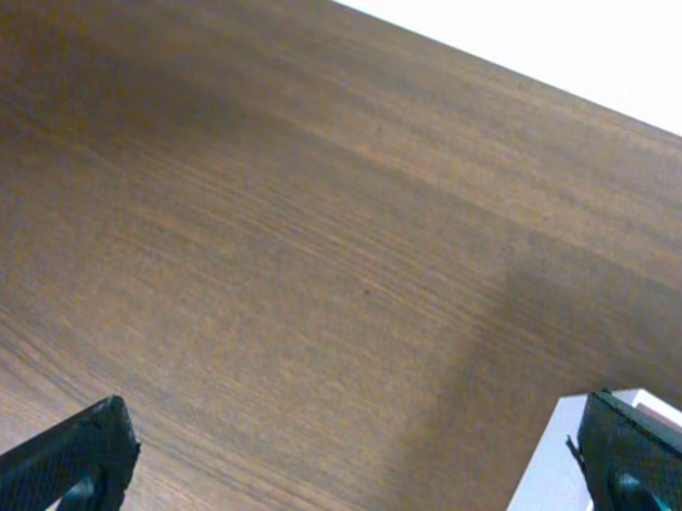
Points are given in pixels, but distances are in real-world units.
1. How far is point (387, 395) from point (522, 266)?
~147 mm
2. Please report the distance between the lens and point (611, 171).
~389 mm
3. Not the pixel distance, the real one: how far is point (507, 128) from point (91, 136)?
~364 mm
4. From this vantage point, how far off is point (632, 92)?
~387 mm
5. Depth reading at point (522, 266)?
~358 mm
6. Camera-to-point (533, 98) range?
~417 mm
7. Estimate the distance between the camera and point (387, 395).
~324 mm
